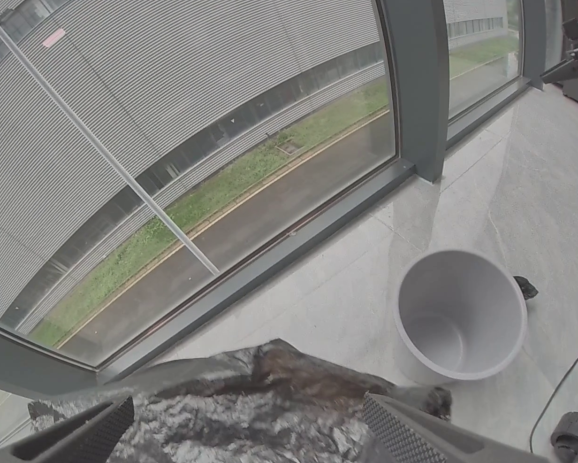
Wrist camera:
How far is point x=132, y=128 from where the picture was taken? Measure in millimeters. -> 414 mm
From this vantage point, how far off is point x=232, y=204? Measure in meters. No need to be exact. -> 0.65 m
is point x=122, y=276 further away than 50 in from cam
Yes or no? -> No
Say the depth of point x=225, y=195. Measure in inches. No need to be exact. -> 24 in
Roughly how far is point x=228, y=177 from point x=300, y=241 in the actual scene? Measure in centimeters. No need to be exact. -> 30 cm
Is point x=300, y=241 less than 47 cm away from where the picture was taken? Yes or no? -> No
